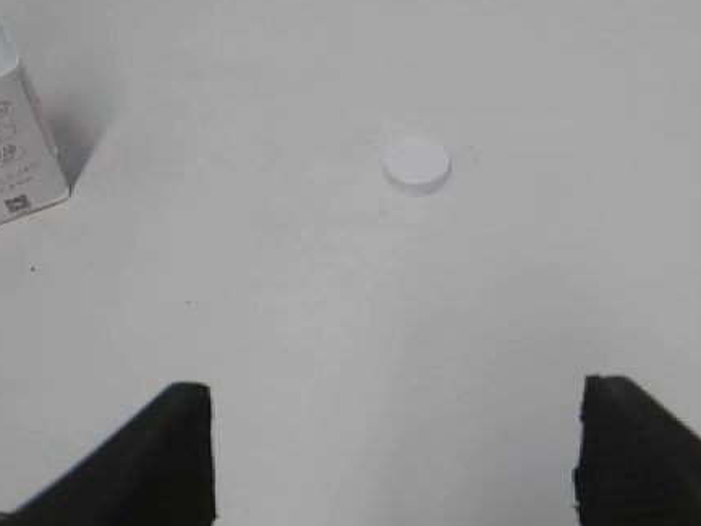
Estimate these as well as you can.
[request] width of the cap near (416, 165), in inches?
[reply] 1.5
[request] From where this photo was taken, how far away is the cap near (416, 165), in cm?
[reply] 46.4
